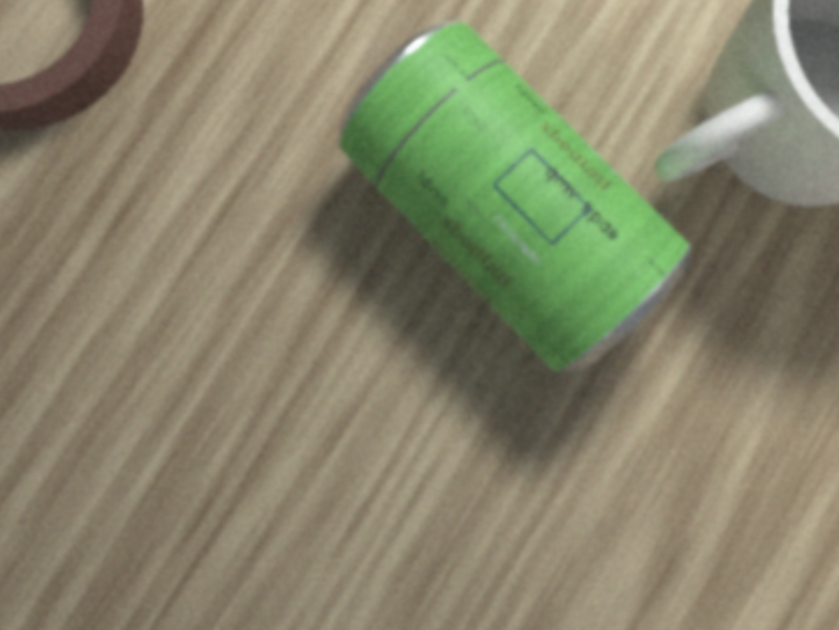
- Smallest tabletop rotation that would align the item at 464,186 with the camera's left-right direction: 46°
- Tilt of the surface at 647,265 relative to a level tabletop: 18°
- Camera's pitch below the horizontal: 86°
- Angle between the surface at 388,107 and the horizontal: 26°
